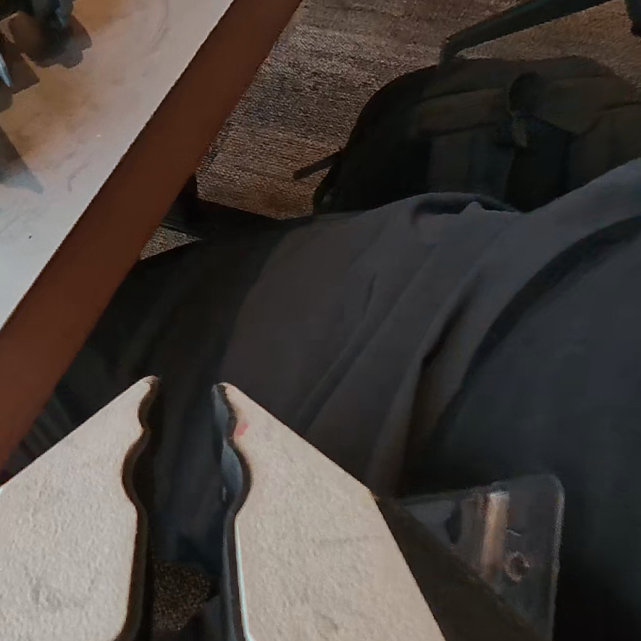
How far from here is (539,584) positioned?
11.4 cm

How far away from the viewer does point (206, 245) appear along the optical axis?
312 mm

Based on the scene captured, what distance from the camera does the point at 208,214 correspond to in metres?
1.064

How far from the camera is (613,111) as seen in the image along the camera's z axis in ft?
1.885

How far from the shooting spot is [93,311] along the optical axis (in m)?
0.160

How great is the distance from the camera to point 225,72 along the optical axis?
0.207 metres
